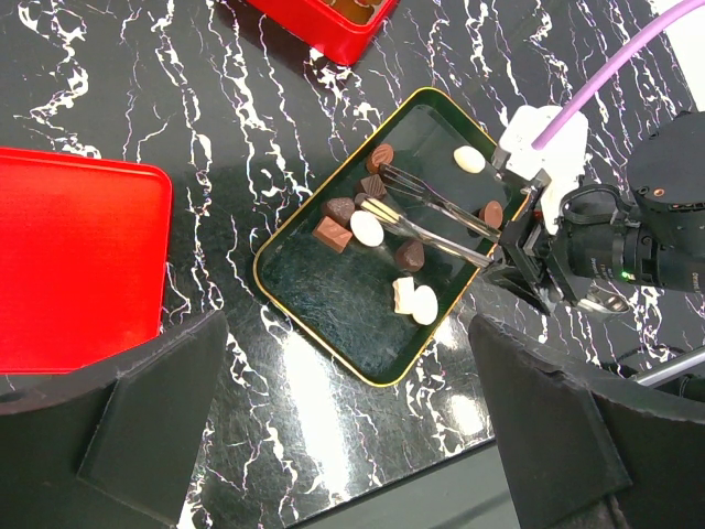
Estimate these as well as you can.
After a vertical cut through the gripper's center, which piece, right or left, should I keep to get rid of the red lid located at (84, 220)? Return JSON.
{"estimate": "right"}
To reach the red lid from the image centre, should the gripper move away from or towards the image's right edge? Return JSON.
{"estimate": "away from"}
